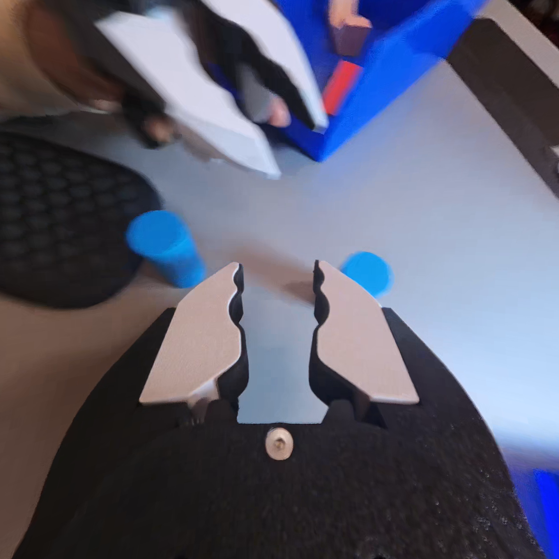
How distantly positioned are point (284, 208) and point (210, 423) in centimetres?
19.3

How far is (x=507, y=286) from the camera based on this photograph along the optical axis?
0.700 ft

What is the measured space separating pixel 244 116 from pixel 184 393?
190mm

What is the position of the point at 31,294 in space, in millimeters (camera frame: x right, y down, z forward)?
(-170, 10, 161)

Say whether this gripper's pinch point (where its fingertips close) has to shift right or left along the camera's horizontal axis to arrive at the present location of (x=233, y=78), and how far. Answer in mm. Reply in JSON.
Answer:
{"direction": "left", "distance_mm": 29}

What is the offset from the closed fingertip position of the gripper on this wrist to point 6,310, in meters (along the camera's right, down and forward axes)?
(-0.198, 0.031, 0.026)

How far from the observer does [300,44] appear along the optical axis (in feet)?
0.978

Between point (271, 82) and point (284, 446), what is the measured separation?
0.544 feet

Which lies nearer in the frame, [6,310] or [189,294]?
[189,294]

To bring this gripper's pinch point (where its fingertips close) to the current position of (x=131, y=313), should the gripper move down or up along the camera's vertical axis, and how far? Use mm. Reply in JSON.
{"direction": "down", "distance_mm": 34}

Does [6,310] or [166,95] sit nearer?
[166,95]

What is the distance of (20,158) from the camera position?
0.190 metres

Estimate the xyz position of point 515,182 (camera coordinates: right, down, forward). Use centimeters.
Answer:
(25.8, -10.6, 25.6)

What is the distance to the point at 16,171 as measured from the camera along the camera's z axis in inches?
7.33

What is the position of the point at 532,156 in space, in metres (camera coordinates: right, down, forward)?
(0.293, -0.142, 0.271)

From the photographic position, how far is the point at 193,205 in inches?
8.36

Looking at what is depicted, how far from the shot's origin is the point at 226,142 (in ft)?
0.377

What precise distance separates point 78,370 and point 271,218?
0.185 meters

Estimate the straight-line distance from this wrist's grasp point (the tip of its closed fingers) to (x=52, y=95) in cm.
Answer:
21.0

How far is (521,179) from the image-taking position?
0.258m

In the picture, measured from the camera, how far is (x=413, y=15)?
0.308 metres

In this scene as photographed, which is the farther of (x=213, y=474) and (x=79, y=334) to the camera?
(x=79, y=334)

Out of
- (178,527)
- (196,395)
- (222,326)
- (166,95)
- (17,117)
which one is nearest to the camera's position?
(178,527)

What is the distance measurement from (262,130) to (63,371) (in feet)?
0.892

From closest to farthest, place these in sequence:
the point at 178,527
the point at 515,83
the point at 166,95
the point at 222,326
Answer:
the point at 178,527
the point at 222,326
the point at 166,95
the point at 515,83

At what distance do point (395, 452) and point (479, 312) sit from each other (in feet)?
0.705

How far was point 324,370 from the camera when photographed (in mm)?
70
